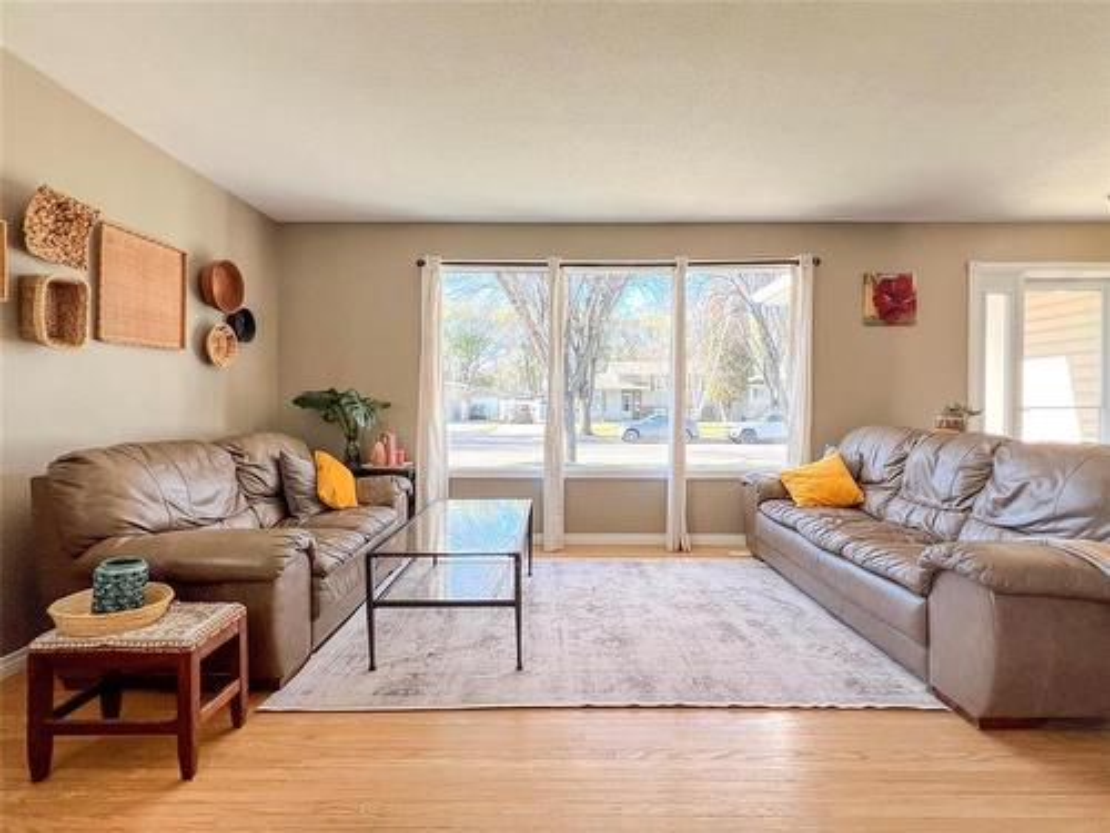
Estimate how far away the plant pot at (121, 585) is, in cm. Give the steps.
Endpoints: (92, 580), (149, 580)
Real span: about 18.9 cm
Span in the image = 149 - 92 = 57 px
Focal length: about 620 px
Depth = focal length * real span / span in the image = 620 * 18.9 / 57 = 205.6 cm
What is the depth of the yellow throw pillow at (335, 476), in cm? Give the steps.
Endpoints: (329, 453), (335, 510)
Real span: about 36.7 cm
Span in the image = sqrt((335 - 329)^2 + (510 - 453)^2) = 57 px
Depth = focal length * real span / span in the image = 620 * 36.7 / 57 = 399.2 cm
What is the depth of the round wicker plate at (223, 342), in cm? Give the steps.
Endpoints: (221, 322), (221, 368)
Real span: about 30.7 cm
Span in the image = 368 - 322 = 46 px
Depth = focal length * real span / span in the image = 620 * 30.7 / 46 = 413.8 cm
